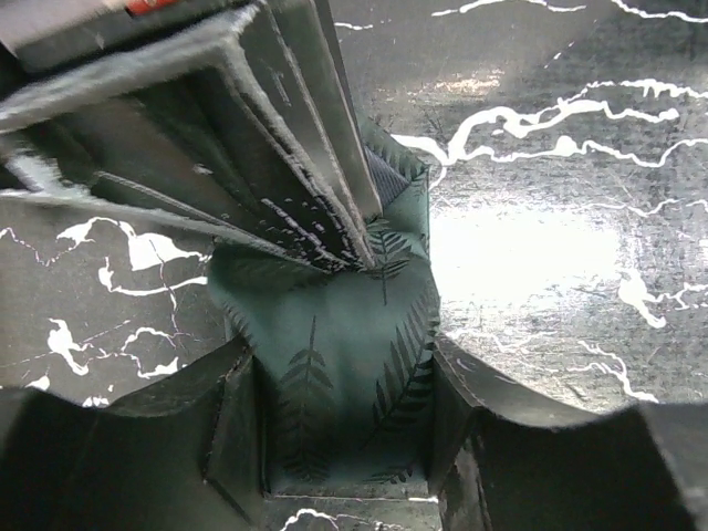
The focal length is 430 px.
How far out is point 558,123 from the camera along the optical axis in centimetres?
15.4

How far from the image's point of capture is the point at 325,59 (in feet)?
0.34

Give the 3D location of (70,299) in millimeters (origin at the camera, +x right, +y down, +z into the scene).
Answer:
(-108, 11, 161)

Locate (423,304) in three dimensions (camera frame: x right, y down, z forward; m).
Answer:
(0.018, 0.010, 0.118)

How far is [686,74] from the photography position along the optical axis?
0.15 metres

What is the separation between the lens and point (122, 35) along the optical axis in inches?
2.94

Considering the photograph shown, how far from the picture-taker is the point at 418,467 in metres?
0.12

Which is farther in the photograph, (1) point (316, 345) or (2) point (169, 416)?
(1) point (316, 345)

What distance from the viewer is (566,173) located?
154 mm

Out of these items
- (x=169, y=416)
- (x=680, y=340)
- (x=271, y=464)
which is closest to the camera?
(x=169, y=416)

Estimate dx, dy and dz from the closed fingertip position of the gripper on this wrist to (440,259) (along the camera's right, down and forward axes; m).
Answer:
(0.032, -0.023, 0.006)

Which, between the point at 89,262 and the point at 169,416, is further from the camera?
the point at 89,262

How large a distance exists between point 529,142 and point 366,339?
97 mm

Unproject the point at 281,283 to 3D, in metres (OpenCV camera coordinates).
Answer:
(-0.020, 0.004, 0.117)

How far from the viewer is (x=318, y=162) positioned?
0.301 ft

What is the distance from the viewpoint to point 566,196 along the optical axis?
6.04 inches

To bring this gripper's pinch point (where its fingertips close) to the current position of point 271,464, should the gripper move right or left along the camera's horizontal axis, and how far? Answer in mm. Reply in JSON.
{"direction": "left", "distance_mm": 20}

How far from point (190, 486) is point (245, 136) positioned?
0.06 metres

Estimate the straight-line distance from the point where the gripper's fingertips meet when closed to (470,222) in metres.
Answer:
0.06

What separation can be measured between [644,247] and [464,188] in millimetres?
67

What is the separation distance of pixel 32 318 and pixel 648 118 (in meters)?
0.24

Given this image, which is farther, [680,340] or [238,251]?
[680,340]

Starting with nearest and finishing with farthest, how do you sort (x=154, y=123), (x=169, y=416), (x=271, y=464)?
(x=169, y=416), (x=154, y=123), (x=271, y=464)

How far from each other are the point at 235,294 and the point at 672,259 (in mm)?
149

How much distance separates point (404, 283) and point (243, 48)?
73mm

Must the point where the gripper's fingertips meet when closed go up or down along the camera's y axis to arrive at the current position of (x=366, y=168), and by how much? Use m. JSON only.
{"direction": "up", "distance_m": 0.050}

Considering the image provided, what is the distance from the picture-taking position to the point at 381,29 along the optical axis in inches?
6.20
